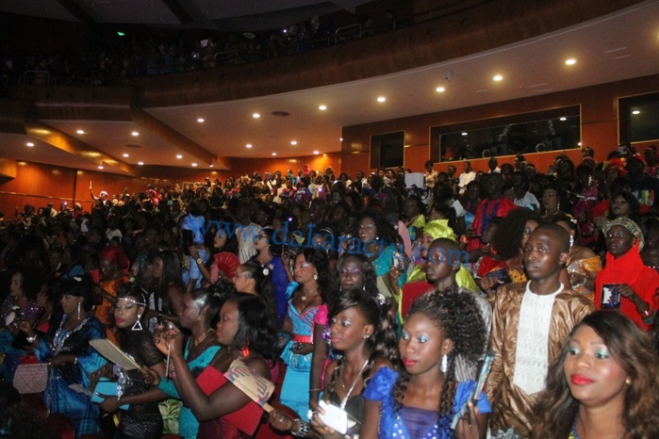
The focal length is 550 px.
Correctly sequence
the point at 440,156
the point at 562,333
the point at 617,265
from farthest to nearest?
1. the point at 440,156
2. the point at 617,265
3. the point at 562,333

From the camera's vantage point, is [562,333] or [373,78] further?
[373,78]

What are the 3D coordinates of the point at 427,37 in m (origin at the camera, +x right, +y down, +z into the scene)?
(2.15, -4.00, 12.03)

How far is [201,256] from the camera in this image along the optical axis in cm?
724

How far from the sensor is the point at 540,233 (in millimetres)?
3100

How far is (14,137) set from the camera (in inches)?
680

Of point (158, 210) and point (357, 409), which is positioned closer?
point (357, 409)

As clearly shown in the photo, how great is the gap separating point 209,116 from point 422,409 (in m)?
15.9

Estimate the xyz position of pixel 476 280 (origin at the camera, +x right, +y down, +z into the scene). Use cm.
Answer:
(145, 60, 541)

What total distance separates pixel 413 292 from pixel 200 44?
1677cm

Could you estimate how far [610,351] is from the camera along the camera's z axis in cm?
186

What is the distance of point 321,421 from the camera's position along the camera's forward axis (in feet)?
7.17

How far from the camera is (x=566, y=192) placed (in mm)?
7809

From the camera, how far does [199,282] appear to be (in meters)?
7.06

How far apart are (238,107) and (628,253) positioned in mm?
13328

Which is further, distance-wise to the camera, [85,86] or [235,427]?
[85,86]

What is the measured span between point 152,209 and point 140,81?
4563 mm

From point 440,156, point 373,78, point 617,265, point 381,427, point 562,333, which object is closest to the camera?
point 381,427

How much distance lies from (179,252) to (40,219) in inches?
372

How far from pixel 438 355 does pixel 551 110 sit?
43.4 feet

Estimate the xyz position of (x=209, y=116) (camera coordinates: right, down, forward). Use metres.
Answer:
(-3.74, -3.23, 17.16)

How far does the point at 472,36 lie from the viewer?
11289mm

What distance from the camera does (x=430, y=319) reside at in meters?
2.43
